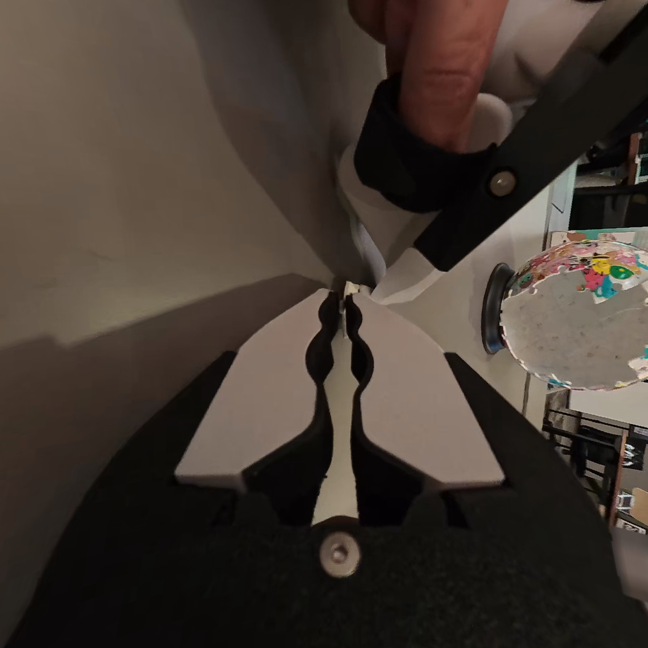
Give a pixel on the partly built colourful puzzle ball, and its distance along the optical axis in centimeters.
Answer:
[571, 338], 24.2 centimeters

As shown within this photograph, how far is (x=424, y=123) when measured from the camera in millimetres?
88

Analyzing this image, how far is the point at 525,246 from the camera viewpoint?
1.209ft

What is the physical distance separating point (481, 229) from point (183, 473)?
93 millimetres

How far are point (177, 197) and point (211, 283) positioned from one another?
0.026 m

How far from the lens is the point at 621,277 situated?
0.719 ft

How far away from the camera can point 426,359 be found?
0.091 metres

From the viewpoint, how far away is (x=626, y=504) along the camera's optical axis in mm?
3197

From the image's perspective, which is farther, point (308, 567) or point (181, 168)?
point (181, 168)

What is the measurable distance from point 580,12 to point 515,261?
304 mm

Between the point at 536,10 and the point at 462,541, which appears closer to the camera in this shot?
the point at 462,541

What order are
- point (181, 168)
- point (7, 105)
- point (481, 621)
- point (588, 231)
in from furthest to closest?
point (588, 231) → point (181, 168) → point (7, 105) → point (481, 621)

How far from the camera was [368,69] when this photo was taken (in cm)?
14.8

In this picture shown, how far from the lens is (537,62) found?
0.086 metres

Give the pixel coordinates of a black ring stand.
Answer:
[493, 313]

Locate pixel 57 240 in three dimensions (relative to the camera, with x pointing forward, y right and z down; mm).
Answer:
(82, -61, -19)

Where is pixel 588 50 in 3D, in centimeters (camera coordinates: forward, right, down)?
(6.4, 5.4, -5.5)

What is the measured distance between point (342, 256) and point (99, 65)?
97 mm

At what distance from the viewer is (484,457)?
0.065 m
